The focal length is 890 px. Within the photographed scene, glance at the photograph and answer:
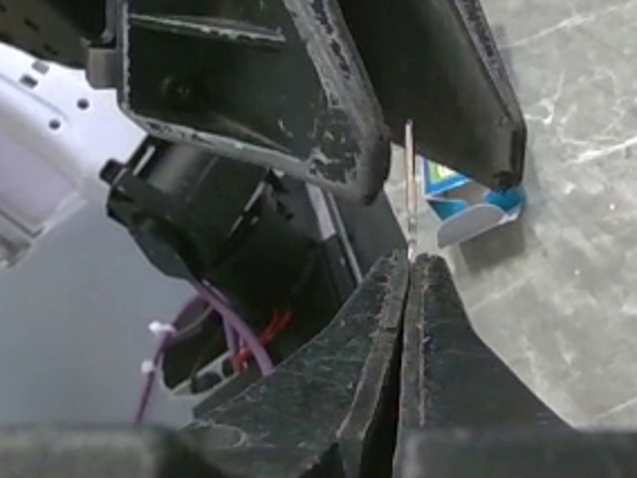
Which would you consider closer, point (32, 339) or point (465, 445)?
point (465, 445)

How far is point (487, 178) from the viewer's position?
16.5 centimetres

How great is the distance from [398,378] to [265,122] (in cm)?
9.7

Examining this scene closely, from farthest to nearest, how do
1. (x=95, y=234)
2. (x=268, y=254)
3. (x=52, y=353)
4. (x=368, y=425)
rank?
(x=95, y=234) → (x=52, y=353) → (x=268, y=254) → (x=368, y=425)

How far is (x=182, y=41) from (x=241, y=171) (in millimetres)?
320

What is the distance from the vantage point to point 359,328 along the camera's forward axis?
10.8 centimetres

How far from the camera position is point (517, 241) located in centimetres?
50.9

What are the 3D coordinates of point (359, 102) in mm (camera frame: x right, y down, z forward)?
(7, -23, 151)

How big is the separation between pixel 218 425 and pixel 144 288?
631mm

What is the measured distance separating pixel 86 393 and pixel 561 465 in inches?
26.02

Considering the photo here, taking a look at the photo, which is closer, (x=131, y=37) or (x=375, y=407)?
(x=375, y=407)

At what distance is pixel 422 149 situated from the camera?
18.5cm

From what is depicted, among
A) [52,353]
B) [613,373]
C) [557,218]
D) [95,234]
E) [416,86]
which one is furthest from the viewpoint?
[95,234]

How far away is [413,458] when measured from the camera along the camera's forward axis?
34 mm

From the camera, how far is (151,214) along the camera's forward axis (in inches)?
19.47

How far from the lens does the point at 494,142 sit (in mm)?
162

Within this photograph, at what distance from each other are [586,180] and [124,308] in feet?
1.22

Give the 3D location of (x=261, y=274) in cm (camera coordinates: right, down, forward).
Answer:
(-3.4, 2.1, 55.8)

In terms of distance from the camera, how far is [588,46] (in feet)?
1.88

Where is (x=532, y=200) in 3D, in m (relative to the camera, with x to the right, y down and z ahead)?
(0.129, -0.023, 0.521)

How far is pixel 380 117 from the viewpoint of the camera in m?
0.15

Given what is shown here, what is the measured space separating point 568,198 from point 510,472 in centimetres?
49.2
